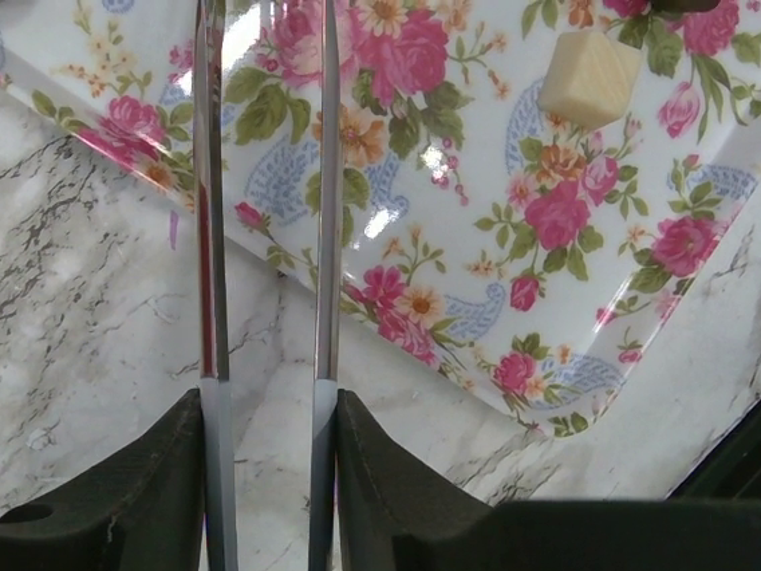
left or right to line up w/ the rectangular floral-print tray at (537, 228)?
Right.
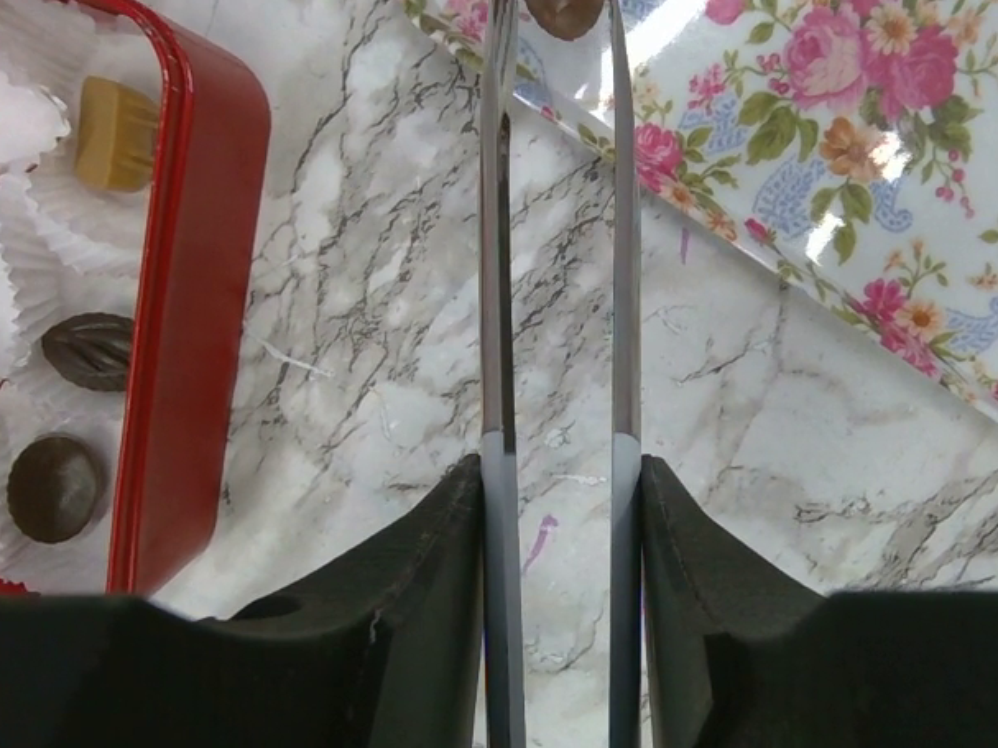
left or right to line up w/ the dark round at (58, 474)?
Left.
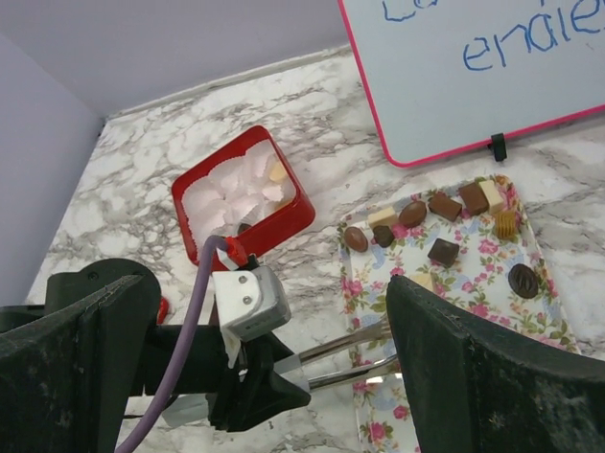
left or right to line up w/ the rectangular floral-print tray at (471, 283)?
Right.
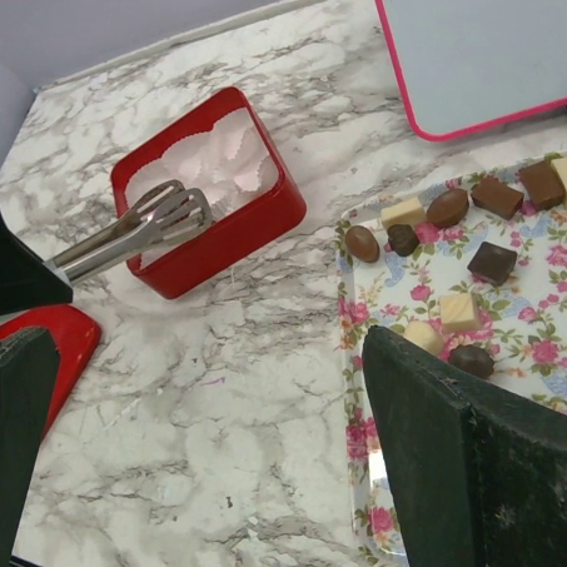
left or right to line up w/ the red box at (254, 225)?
Right.
